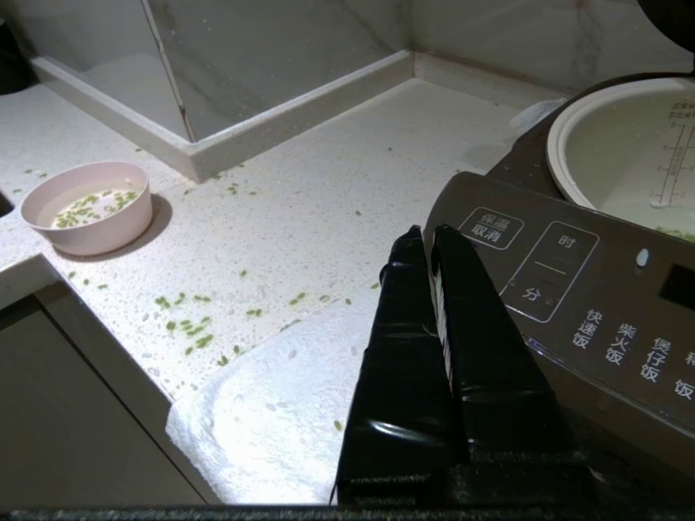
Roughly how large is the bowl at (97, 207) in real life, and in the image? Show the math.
Real size ≈ 12.1 cm
Endpoints: (27, 223), (150, 196)
Size in pixels = √((150 - 27)² + (223 - 196)²) = 126 px
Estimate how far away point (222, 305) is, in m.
0.42
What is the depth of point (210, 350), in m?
0.39
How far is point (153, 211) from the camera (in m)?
0.53
